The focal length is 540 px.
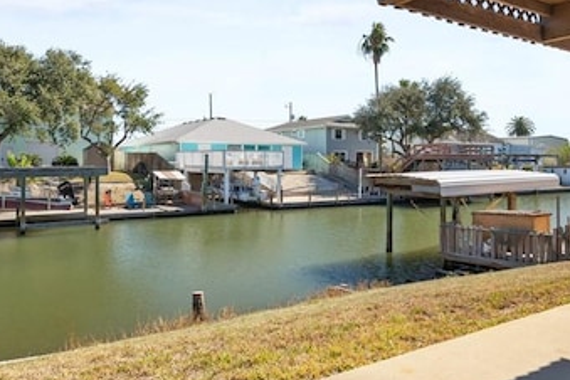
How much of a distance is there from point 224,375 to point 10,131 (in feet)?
103

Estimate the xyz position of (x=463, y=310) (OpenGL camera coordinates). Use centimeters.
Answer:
(178, -119, -523)

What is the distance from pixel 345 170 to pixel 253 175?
683 cm

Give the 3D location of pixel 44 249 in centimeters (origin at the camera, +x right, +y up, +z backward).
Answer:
(-783, -193, -1861)

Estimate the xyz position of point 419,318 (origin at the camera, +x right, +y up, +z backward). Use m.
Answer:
(1.28, -1.21, -5.01)

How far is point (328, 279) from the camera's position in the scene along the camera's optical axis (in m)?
13.0

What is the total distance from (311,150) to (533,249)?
3567 centimetres

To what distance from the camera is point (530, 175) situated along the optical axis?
14.7 metres

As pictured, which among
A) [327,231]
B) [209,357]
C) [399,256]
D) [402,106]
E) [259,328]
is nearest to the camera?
[209,357]

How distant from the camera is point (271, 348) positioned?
438cm

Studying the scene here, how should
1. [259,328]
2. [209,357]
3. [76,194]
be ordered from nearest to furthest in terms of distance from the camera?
[209,357] < [259,328] < [76,194]

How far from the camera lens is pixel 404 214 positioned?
88.4ft

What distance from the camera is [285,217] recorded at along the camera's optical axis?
26.2 m

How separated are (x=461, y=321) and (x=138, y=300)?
8.36 meters

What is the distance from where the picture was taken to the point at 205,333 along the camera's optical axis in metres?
5.55

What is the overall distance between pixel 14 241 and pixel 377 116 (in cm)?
2773

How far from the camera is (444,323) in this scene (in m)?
4.74

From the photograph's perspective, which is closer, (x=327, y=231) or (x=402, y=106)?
(x=327, y=231)

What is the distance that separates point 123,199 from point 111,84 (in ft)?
30.9

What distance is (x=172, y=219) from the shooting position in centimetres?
2585

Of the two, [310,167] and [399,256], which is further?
[310,167]

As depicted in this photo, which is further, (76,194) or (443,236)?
(76,194)

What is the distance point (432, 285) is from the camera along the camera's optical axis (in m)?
8.06
